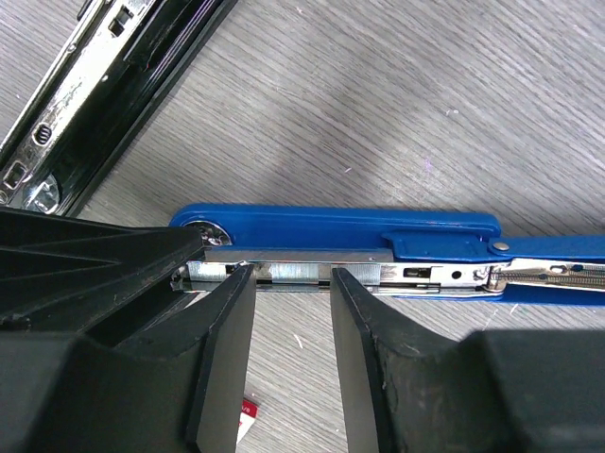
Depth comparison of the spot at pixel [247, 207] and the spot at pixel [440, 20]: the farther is the spot at pixel [247, 207].
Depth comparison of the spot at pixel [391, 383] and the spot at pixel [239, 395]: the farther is the spot at pixel [239, 395].
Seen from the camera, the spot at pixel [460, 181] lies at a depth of 16.0 cm.
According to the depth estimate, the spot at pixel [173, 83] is 15.7 cm from the camera.
